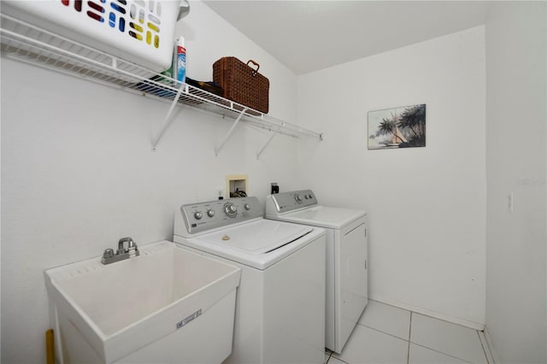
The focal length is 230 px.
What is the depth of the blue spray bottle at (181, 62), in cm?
121.1
